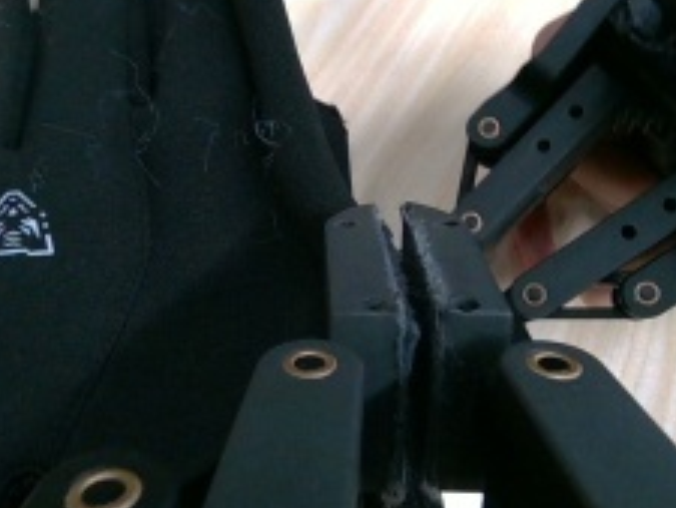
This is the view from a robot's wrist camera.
Does the black glove at 103,232 fall at a range of less than 4 inches from the camera? Write 1 for yes and 0 for no.

0

How far is the black glove at 103,232 to pixel 599,226? Reply in plain English.

Somewhere around 4.3 inches.

Does pixel 88,350 fall at a range of less than 2 inches from the camera? Write 1 for yes and 0 for no.

0

Work out how far pixel 599,226 is from the camera's viewpoint. Reply in plain English.

Around 5.3 inches.

Less than 1 inch between the lens and pixel 575,413? Write 1 for yes and 0 for no.

0

does the camera sit more than 20 inches from pixel 265,52
Write 1 for yes and 0 for no.

0

What is the direct line distance between pixel 88,350 and pixel 503,422? Reply in plain English.

Somewhere around 3.5 inches.

